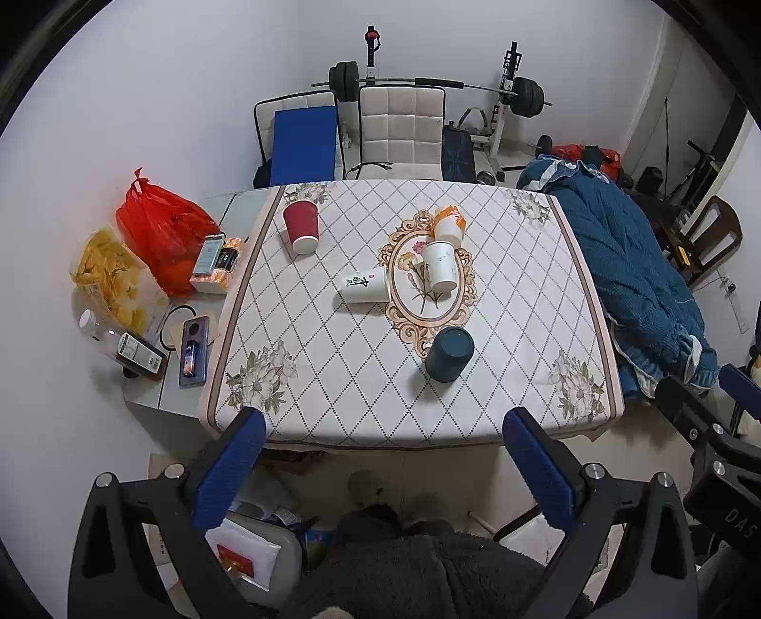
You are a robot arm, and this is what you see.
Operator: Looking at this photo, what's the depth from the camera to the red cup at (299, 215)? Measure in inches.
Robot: About 24.2 in.
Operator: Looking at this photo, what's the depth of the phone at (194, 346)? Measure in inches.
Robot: About 21.1 in.
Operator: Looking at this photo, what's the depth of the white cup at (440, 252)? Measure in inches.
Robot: About 22.2 in.
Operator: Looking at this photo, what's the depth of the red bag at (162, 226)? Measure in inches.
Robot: About 20.1 in.
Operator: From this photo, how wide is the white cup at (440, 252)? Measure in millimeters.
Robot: I'd estimate 59 mm.
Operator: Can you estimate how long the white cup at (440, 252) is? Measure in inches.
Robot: It comes to about 4.1 in.
